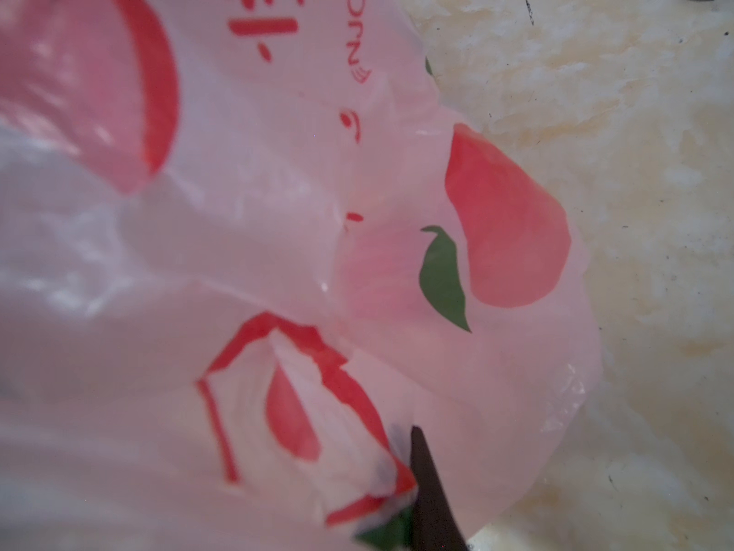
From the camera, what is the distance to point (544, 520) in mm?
142

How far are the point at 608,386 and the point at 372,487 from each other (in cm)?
13.9

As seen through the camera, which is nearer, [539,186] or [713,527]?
[713,527]

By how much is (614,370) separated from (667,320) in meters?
0.036

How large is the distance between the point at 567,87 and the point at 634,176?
2.93 inches

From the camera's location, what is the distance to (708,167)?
0.156m

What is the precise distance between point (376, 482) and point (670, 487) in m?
0.151

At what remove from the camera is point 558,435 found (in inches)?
5.84

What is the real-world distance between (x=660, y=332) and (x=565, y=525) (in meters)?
0.100

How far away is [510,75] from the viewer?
217 millimetres

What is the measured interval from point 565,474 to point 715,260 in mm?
128

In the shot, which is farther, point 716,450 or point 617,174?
point 617,174

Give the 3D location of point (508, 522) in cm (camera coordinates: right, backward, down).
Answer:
(7.0, -14.7, 11.3)

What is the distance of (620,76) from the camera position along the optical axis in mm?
188

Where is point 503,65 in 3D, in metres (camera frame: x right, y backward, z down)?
(0.102, -0.221, -0.146)

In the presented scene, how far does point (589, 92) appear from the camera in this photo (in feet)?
0.632

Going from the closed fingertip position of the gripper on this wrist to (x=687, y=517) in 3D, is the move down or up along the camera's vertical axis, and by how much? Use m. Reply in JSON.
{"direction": "down", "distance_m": 0.049}

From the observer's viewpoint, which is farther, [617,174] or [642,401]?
[617,174]

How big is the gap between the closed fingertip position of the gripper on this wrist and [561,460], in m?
0.107

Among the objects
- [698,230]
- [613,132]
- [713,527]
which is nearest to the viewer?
[713,527]

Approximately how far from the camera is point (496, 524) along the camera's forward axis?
14.9 cm

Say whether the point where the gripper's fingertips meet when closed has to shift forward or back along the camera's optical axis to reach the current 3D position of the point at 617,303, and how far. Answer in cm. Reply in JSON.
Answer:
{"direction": "forward", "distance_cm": 5.9}

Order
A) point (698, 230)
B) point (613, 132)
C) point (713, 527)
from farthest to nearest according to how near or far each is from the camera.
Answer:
point (613, 132) > point (698, 230) > point (713, 527)

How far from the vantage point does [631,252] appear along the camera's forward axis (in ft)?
0.520

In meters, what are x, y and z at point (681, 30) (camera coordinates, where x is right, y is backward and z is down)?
(0.204, -0.182, -0.149)

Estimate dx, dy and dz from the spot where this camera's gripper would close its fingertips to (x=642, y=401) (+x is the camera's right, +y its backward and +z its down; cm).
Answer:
(12.6, -4.5, 0.7)

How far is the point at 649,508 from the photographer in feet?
0.425
